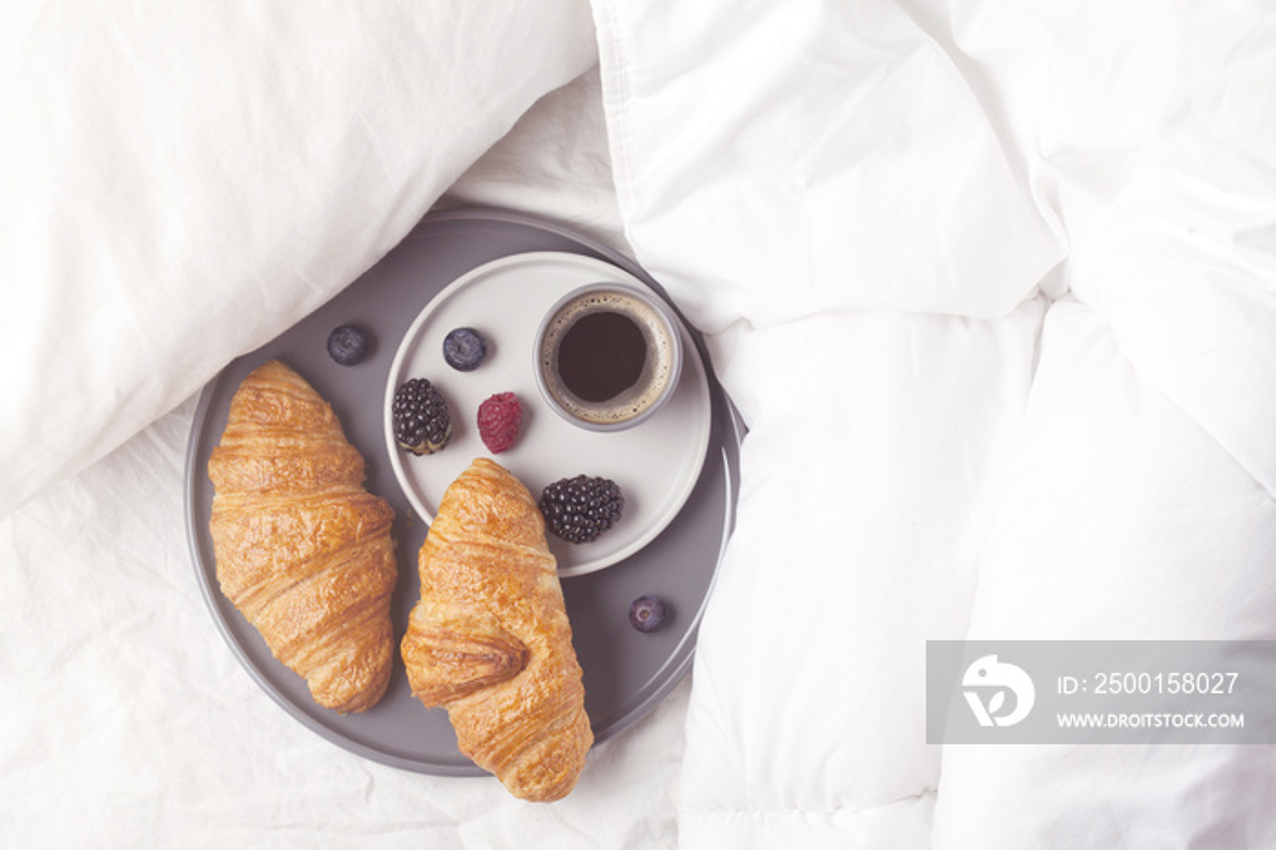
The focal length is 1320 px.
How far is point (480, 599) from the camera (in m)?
0.50
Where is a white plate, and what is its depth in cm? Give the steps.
Location: (545, 435)
Edge pixels: (421, 310), (680, 507)
Span in the image = √((680 − 421)² + (507 − 310)²) = 325 px
Actual span ≈ 13.2 cm
Distance = focal length × actual span / span in the image = 1320 × 13.2 / 325 = 53.6 cm
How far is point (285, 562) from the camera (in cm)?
50.7
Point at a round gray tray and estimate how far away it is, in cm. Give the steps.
Location: (361, 407)
Edge pixels: (318, 314), (635, 719)
Span in the image = √((635 − 318)² + (719 − 314)²) = 514 px
Actual span ≈ 21.1 cm
Distance = focal length × actual span / span in the image = 1320 × 21.1 / 514 = 54.2 cm
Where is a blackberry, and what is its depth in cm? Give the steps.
Location: (582, 507)
Edge pixels: (542, 513), (624, 500)
Span in the image = √((624 − 542)² + (513 − 500)²) = 83 px
Actual span ≈ 3.3 cm
Distance = focal length × actual span / span in the image = 1320 × 3.3 / 83 = 52.5 cm
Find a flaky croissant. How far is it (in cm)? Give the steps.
Location: (303, 540)
Edge pixels: (256, 373), (354, 708)
Span in the image = √((354 − 256)² + (708 − 373)²) = 349 px
Actual span ≈ 13.6 cm
Distance = focal length × actual span / span in the image = 1320 × 13.6 / 349 = 51.4 cm
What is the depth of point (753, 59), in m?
0.47
